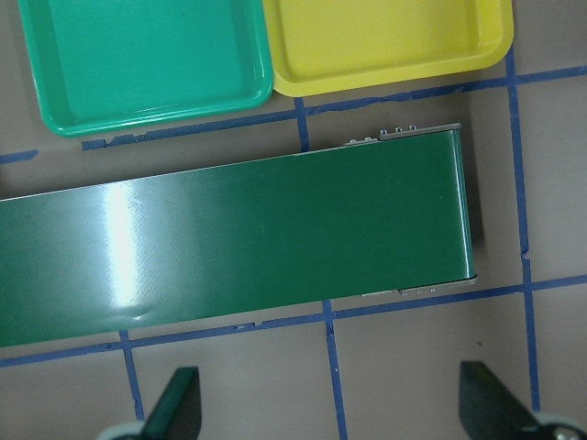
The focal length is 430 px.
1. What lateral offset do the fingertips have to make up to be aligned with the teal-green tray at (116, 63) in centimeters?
Left 20.9 cm.
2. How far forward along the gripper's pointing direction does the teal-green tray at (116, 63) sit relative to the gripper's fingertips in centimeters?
33.0 cm.
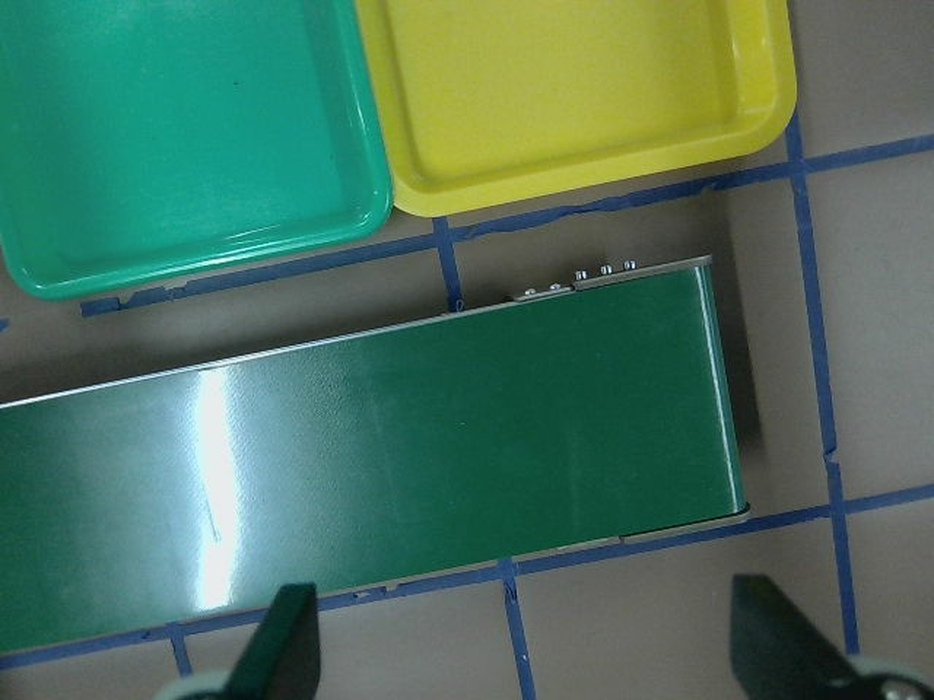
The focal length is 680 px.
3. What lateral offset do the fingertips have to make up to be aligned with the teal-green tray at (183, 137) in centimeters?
Left 19.8 cm.
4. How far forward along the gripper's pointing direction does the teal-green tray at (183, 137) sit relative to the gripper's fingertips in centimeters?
29.7 cm.
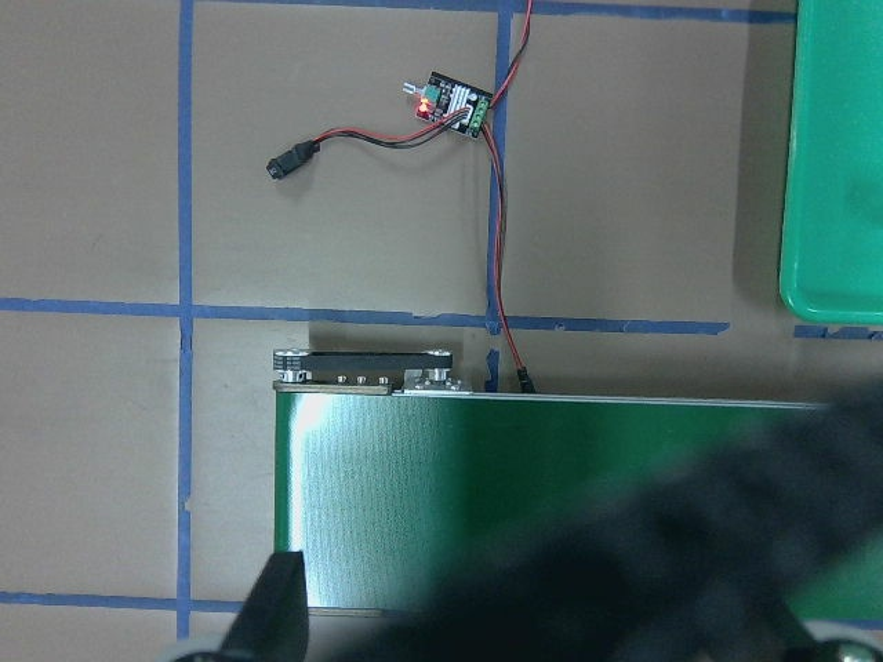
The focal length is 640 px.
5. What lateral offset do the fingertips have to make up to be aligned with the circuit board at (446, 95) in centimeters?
Left 1.4 cm.
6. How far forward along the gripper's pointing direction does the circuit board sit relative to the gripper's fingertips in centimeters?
34.5 cm.
